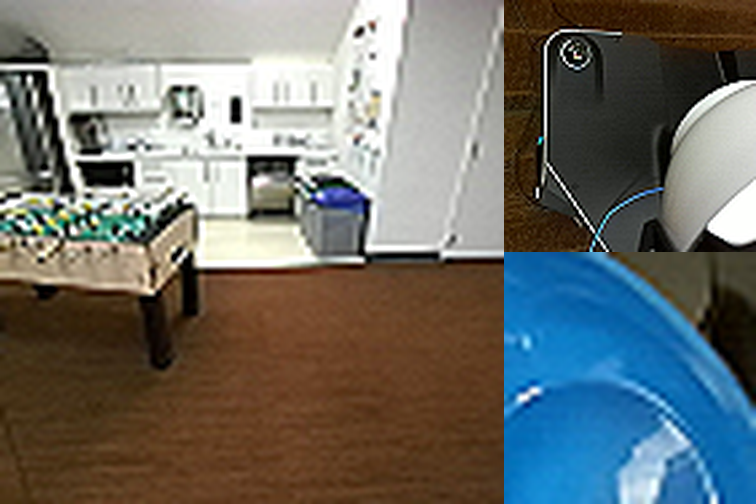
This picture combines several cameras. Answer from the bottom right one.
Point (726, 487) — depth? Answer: 155 mm
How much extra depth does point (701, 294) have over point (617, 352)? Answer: 316 mm
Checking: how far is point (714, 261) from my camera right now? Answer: 449 mm
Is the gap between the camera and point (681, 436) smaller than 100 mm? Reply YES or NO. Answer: NO
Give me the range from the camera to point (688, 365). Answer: 130 mm
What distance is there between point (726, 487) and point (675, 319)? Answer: 52 mm
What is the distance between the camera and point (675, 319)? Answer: 129 mm
